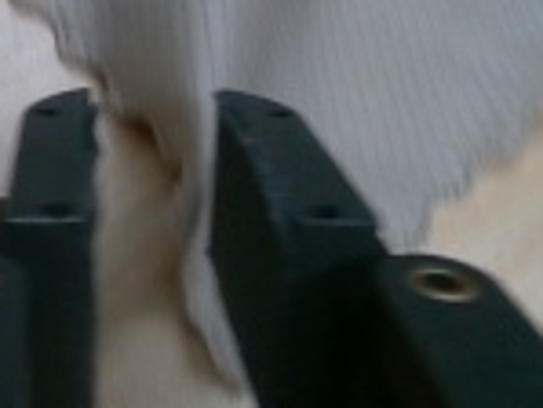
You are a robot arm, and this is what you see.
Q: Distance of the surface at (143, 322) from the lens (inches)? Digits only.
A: 4.8
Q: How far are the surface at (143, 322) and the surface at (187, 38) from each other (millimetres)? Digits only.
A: 43
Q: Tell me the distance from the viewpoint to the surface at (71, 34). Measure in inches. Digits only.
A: 4.9
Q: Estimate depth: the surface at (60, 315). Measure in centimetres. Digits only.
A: 7.5
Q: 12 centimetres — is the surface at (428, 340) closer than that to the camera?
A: yes
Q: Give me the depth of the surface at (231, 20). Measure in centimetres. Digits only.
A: 12.1
